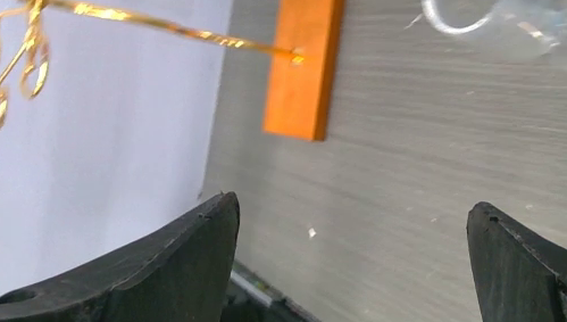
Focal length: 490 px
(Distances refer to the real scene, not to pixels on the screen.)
Query: Kindly provide the distance between point (253, 288) and point (559, 8). Answer in a sentence.
Result: A straight line from point (253, 288) to point (559, 8) would be 0.575 metres long.
Query: Is point (340, 258) out past 1 metre from the camera?
Result: nope
Query: Which is the more distant of point (64, 283) and point (559, 8)? Answer in a sentence.
Result: When point (64, 283) and point (559, 8) are compared by camera distance, the farther is point (559, 8).
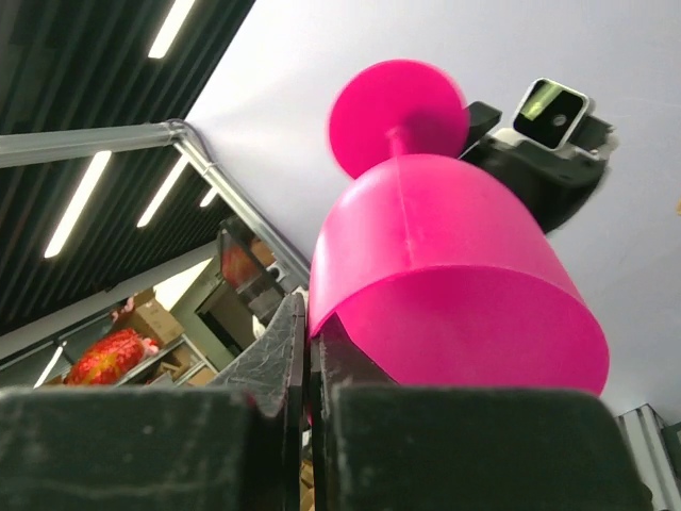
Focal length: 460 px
Query: Kindly provide the distance between point (120, 164) and point (70, 195). Answer in a sentence.
Result: A straight line from point (120, 164) to point (70, 195) would be 0.401 metres long.
Query: Is point (70, 195) out past 1 metre from the camera?
Result: yep
Query: Which is the more distant of point (189, 296) and point (120, 164)? Answer in a sentence.
Result: When point (189, 296) and point (120, 164) are compared by camera distance, the farther is point (189, 296).
